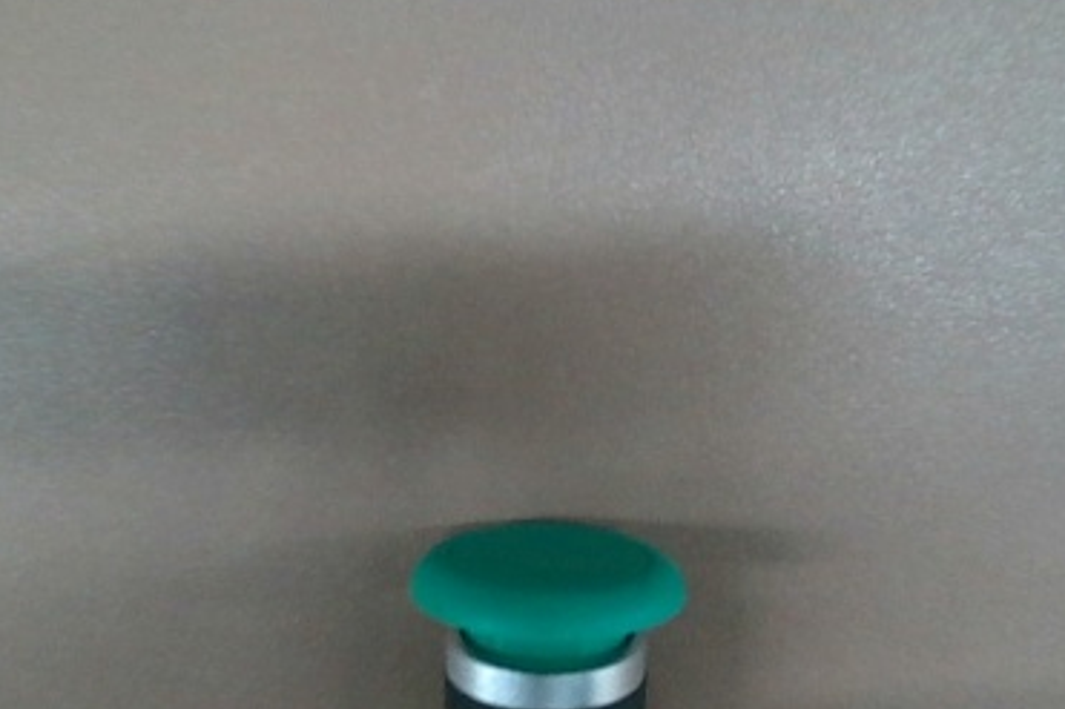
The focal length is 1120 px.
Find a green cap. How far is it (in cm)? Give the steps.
Pixel: (546, 589)
Opposite edges: (411, 597), (684, 597)
Span in pixels = 684 − 411 = 273 px
Actual span ≈ 3.7 cm
Distance = focal length × actual span ÷ span in pixels = 1120 × 3.7 ÷ 273 = 15.2 cm
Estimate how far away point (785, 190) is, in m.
0.16
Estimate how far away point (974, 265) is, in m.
0.16
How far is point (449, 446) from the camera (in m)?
0.17
